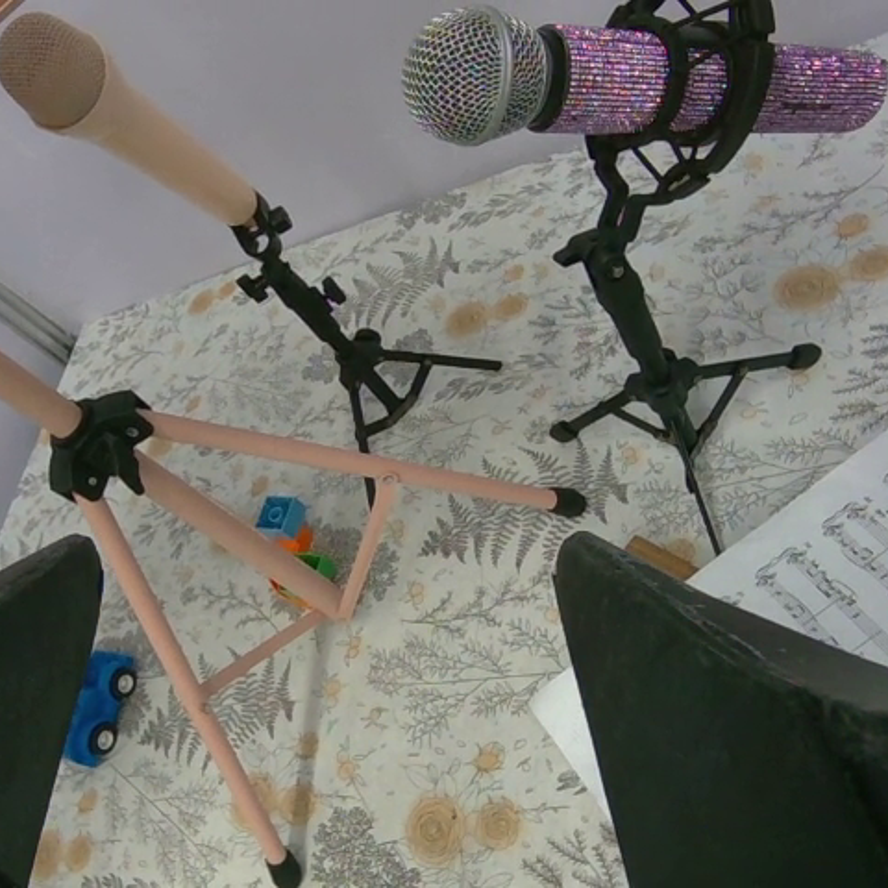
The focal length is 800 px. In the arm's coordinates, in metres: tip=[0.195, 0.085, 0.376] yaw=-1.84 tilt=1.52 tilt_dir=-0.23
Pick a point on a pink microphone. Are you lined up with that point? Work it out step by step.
Pink microphone: pixel (500, 78)
Going straight down, the gripper lands at: (734, 854)
Offset right in the image ≈ 0.040 m, ignoring height (the point only appears left of the landing spot because of the viewpoint)
Offset up in the image ≈ 0.210 m
Image right, in the arm's axes = (cos(yaw), sin(yaw)) = (cos(-1.84), sin(-1.84)) = (-0.266, -0.964)
Image up, in the arm's axes = (-sin(yaw), cos(yaw)) = (0.964, -0.266)
Move = offset right × image right + offset up × image up = 0.040 × (-0.266, -0.964) + 0.210 × (0.964, -0.266) = (0.192, -0.094) m
Goal = tip + move = (0.195, 0.085) + (0.192, -0.094) = (0.387, -0.009) m
Length of the move = √(0.192² + (-0.094)²) = 0.214 m
Lined up (within 0.02 m)? 0.214 ≥ 0.02, so no
